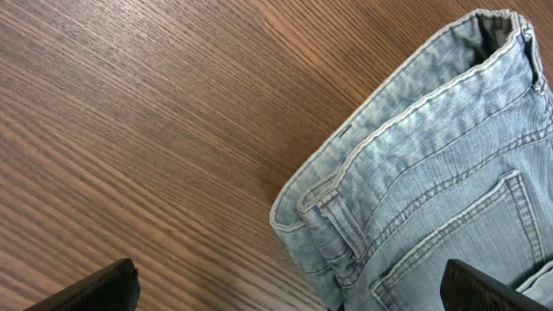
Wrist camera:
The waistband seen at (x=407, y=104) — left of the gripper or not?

nope

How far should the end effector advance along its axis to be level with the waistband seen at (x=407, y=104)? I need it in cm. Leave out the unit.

12.7

